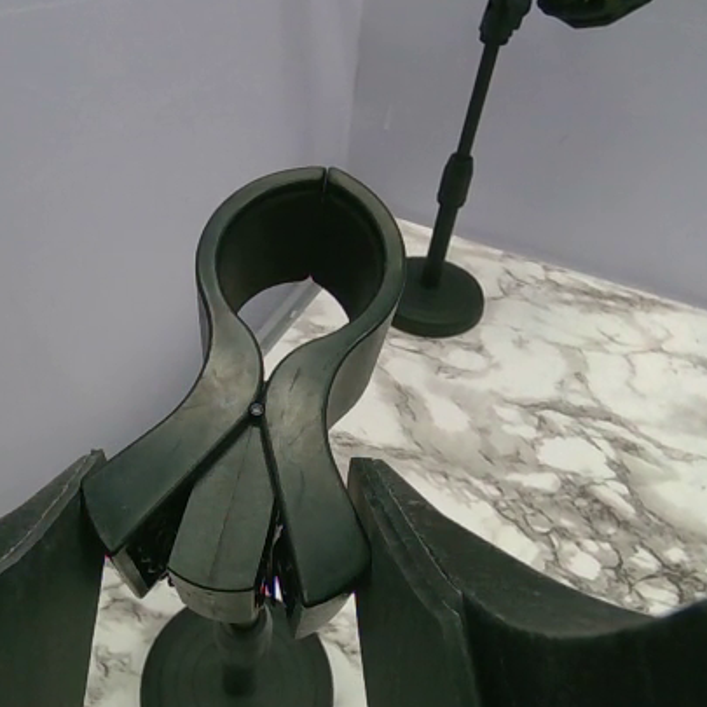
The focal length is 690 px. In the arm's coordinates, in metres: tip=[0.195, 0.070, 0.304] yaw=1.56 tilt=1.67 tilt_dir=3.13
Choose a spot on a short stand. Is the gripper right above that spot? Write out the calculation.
Short stand: at (236, 699)
Where the gripper would land: (240, 475)
Gap right in the image ~ -0.007 m
Gap up in the image ~ 0.059 m (as if seen from straight overhead; perspective puts the point's pixel below the landing spot)
Image right, in the arm's axes = (cos(yaw), sin(yaw)) = (cos(1.56), sin(1.56)) = (0.011, 1.000)
Image up, in the arm's axes = (-sin(yaw), cos(yaw)) = (-1.000, 0.011)
Move = gap right * image right + gap up * image up = -0.007 * (0.011, 1.000) + 0.059 * (-1.000, 0.011) = (-0.059, -0.006) m
Goal = tip + move = (0.195, 0.070) + (-0.059, -0.006) = (0.136, 0.064) m
Length of the move = sqrt((-0.059)**2 + (-0.006)**2) = 0.059 m
Lined up (within 0.02 m)? 0.059 >= 0.02, so no
